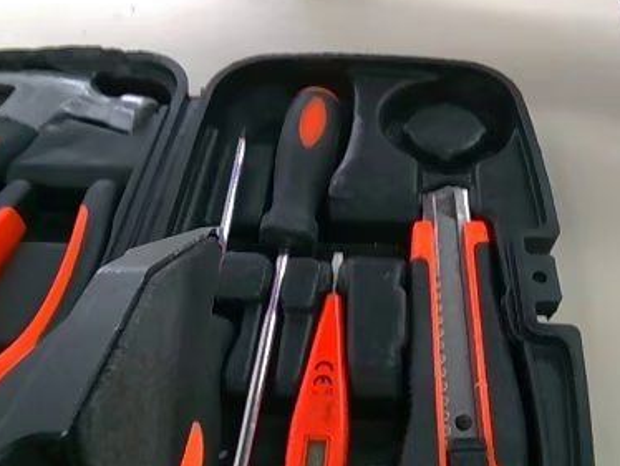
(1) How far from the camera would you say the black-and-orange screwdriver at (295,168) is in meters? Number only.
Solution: 0.259
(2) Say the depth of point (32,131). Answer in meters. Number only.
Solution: 0.292
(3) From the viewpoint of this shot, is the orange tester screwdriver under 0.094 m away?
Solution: no
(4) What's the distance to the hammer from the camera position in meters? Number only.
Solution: 0.301
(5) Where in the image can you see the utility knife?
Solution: (460,365)
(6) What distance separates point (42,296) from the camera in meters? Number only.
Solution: 0.238
